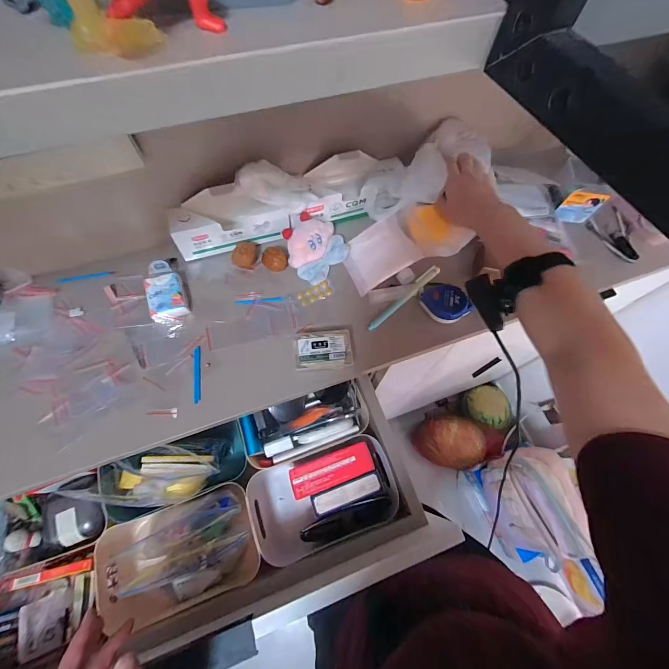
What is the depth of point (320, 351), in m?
0.427
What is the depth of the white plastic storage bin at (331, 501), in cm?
49.3
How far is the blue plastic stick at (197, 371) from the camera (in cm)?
42.9
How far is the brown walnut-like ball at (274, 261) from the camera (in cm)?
49.3
